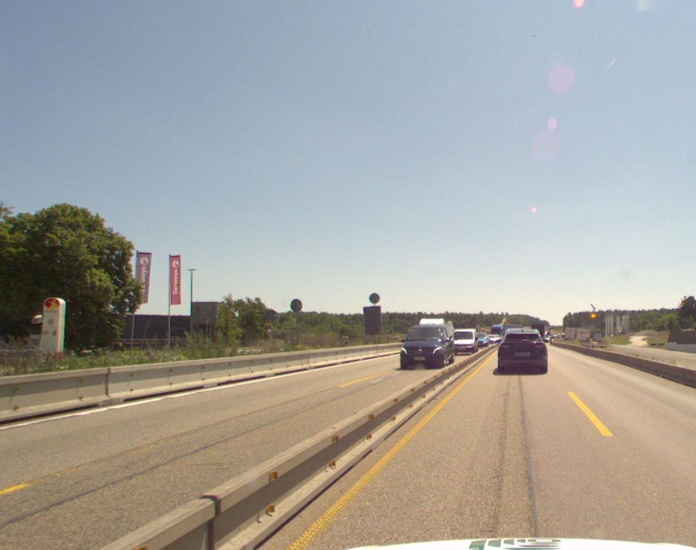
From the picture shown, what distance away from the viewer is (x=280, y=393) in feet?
51.2

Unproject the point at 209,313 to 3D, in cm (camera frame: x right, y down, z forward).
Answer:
(-1147, 364, 5599)

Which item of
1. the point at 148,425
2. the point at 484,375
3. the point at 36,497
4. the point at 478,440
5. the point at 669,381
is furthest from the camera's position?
the point at 484,375

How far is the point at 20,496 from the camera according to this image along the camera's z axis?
6.50 meters

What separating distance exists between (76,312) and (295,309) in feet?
86.8

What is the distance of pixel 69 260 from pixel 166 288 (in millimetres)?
8847

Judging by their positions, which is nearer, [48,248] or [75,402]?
[75,402]

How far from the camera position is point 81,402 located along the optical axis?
13.3 metres

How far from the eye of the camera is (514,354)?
59.4 feet

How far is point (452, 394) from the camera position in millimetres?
13327

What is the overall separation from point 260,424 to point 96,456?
8.58 ft

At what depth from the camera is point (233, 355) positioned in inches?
770

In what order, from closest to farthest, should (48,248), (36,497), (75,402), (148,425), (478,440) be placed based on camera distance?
(36,497) < (478,440) < (148,425) < (75,402) < (48,248)

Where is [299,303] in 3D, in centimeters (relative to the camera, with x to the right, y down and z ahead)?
(-189, 133, 2748)

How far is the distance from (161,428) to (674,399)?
392 inches

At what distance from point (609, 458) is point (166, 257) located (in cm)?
5008

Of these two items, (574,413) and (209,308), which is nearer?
(574,413)

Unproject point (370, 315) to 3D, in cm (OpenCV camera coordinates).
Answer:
(188, 284, 4118)

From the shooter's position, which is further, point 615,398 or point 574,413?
point 615,398

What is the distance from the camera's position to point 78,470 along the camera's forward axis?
7483mm

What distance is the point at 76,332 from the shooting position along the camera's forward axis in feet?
153

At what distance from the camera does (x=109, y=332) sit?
46791mm

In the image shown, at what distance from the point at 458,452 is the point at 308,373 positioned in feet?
54.3
